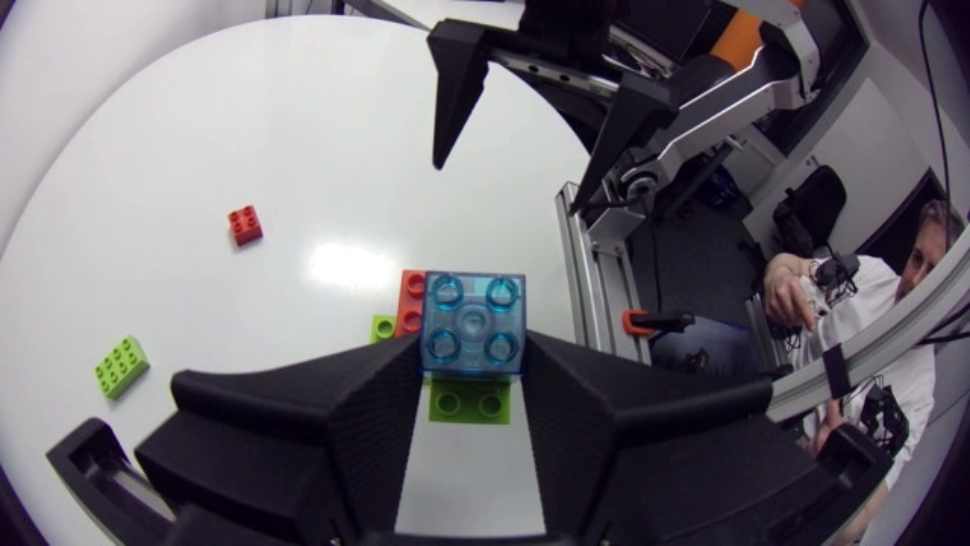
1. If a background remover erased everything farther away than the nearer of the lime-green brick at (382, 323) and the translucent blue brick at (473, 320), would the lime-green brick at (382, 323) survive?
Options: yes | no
no
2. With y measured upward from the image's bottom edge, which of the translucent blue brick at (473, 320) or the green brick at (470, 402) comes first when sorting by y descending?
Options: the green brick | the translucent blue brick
the translucent blue brick
